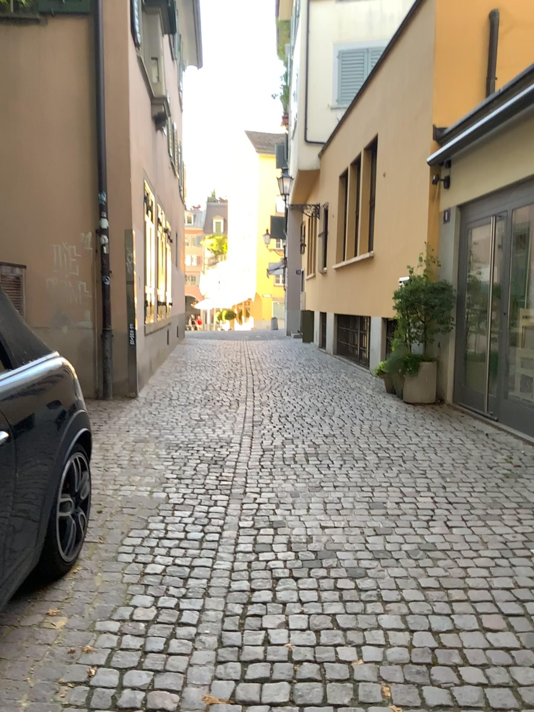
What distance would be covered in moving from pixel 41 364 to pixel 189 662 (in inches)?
49.2

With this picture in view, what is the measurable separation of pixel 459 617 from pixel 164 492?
2.15m

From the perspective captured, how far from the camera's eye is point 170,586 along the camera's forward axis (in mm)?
2662

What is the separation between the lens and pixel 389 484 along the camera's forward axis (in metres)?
4.09

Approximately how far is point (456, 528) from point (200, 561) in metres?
1.42

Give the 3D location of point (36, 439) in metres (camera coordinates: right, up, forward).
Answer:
(-0.86, -0.34, 2.22)

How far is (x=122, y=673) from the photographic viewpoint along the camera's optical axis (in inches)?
81.1

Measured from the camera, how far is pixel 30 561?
2.12 m

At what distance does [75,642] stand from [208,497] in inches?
66.7

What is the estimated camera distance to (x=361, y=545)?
3084 mm

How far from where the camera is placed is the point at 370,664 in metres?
2.11

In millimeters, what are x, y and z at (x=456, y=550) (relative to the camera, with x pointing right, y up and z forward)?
(958, -1020, 2980)

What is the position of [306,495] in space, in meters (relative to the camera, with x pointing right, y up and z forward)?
(0.27, -0.97, 3.92)

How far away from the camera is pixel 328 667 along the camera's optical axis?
210cm

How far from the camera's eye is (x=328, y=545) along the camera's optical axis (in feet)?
10.2

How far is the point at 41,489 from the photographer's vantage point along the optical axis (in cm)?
223
